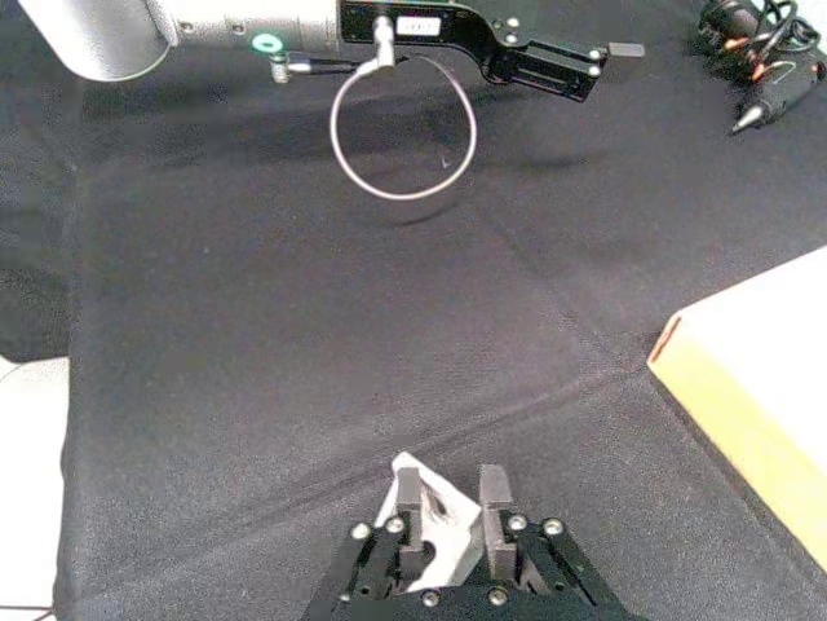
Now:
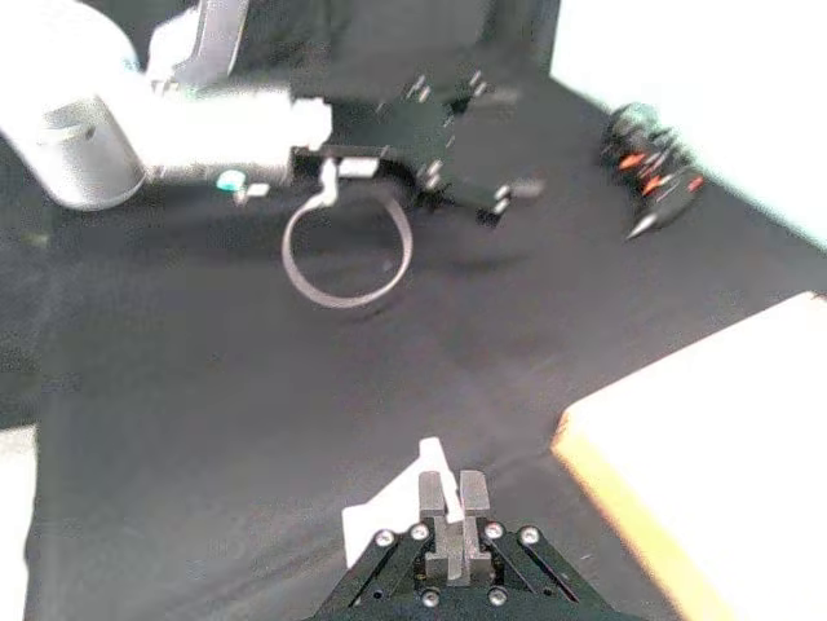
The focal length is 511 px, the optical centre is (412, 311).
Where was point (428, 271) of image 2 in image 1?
[493, 169]
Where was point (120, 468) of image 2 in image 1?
[155, 376]
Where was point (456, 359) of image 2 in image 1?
[529, 265]
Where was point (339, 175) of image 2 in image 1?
[396, 34]
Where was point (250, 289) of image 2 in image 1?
[292, 188]
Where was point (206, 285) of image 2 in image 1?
[243, 184]
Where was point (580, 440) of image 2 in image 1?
[688, 354]
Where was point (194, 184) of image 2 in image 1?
[229, 79]
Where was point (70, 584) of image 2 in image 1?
[105, 493]
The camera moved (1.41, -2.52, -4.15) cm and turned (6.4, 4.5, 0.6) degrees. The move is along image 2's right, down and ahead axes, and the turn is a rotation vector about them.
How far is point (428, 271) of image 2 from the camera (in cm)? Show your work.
In image 1: (493, 169)
Lens distortion: small
Corrected for the turn = (493, 169) rotated by (-6.4, -4.5, -0.6) degrees = (450, 229)
Disparity in y = 229 - 271 = -42 px
Pixels from centre = 229 - 311 = -82 px
Depth = (focal length · move down - pixels from centre · move ahead) / disparity = (511 · (-2.52) - (-82) · (-4.15)) / (-42) = (-1287.72 - 340.3) / (-42) = -1628.02 / (-42) = 38.8 cm
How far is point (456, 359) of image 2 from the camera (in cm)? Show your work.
In image 1: (529, 265)
Lens distortion: small
Corrected for the turn = (529, 265) rotated by (-6.4, -4.5, -0.6) degrees = (487, 321)
Disparity in y = 321 - 359 = -38 px
Pixels from centre = 321 - 311 = 10 px
Depth = (focal length · move down - pixels from centre · move ahead) / disparity = (511 · (-2.52) - 10 · (-4.15)) / (-38) = (-1287.72 - (-41.5)) / (-38) = -1246.22 / (-38) = 32.8 cm
